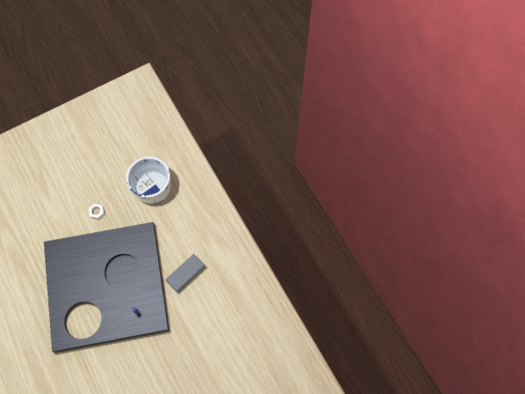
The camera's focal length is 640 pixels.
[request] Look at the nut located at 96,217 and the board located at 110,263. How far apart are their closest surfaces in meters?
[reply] Roughly 0.021 metres.
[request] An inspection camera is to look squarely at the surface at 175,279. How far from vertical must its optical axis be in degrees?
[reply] Roughly 0 degrees.
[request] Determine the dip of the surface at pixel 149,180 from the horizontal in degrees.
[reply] Roughly 0 degrees.
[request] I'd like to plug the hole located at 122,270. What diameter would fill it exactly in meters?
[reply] Roughly 0.047 metres.
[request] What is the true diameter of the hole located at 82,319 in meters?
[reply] Roughly 0.049 metres.
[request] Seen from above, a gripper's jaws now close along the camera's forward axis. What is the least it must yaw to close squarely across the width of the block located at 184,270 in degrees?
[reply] Roughly 44 degrees.
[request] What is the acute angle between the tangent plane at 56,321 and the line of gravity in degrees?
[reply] Roughly 90 degrees.
